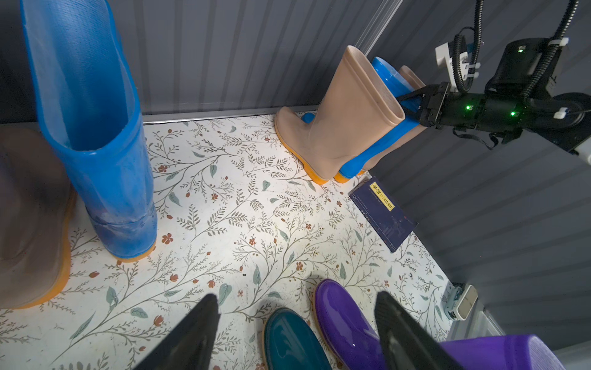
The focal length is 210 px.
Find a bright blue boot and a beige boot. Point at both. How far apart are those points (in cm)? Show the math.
Bright blue boot: pixel (78, 86), depth ≈ 20.2 cm
Beige boot: pixel (360, 111), depth ≈ 40.7 cm
Difference across the image ≈ 34.3 cm
Depth difference = 40.7 - 20.2 = 20.5 cm
Total distance = √(difference across the image² + depth difference²) = √(34.3² + 20.5²) = 40.0 cm
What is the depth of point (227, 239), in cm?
38.2
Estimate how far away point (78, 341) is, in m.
0.245
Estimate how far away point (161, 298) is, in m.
0.298
